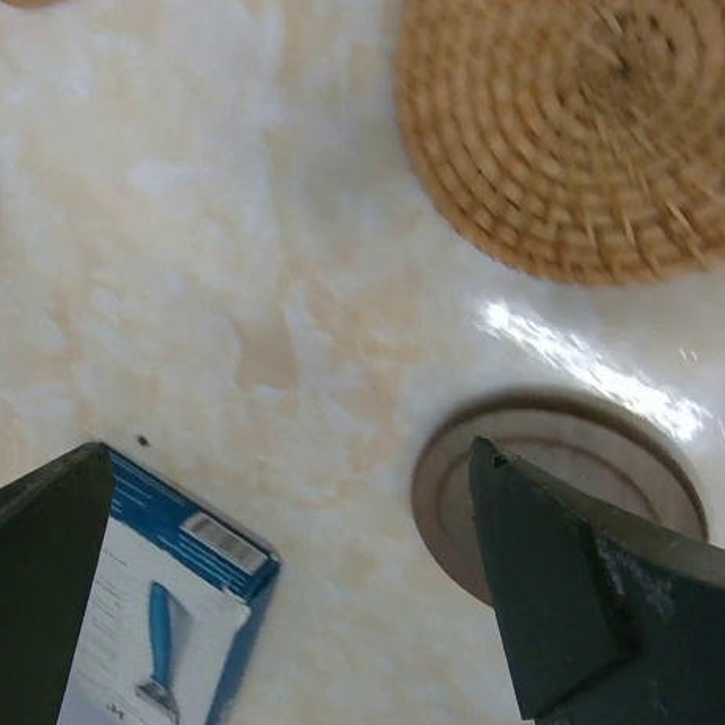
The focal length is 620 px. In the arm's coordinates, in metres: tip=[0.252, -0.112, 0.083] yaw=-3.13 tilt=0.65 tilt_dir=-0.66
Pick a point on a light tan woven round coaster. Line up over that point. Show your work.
Light tan woven round coaster: pixel (592, 137)
Going straight down, the gripper lands at: (399, 348)
Gap right in the picture ~ 0.046 m
Gap up in the picture ~ 0.068 m
Picture right, in the arm's axes = (cos(yaw), sin(yaw)) = (cos(-3.13), sin(-3.13)) = (-1.000, -0.012)
Picture up, in the arm's axes = (-sin(yaw), cos(yaw)) = (0.012, -1.000)
Move = gap right * picture right + gap up * picture up = 0.046 * (-1.000, -0.012) + 0.068 * (0.012, -1.000) = (-0.045, -0.069) m
New position = tip + move = (0.252, -0.112) + (-0.045, -0.069) = (0.207, -0.181) m
Length of the move = sqrt((-0.045)**2 + (-0.069)**2) = 0.082 m
Lined up before the move (within 0.02 m)? 0.082 >= 0.02, so no
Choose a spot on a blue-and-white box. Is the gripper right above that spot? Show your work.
Blue-and-white box: pixel (186, 581)
Going straight down, the gripper lands at: (399, 348)
Gap right in the picture ~ -0.077 m
Gap up in the picture ~ -0.119 m
Picture right, in the arm's axes = (cos(yaw), sin(yaw)) = (cos(-3.13), sin(-3.13)) = (-1.000, -0.012)
Picture up, in the arm's axes = (-sin(yaw), cos(yaw)) = (0.012, -1.000)
Move = gap right * picture right + gap up * picture up = -0.077 * (-1.000, -0.012) + (-0.119) * (0.012, -1.000) = (0.076, 0.120) m
New position = tip + move = (0.252, -0.112) + (0.076, 0.120) = (0.328, 0.008) m
Length of the move = sqrt(0.076**2 + 0.120**2) = 0.142 m
Lined up (within 0.02 m)? 0.142 >= 0.02, so no
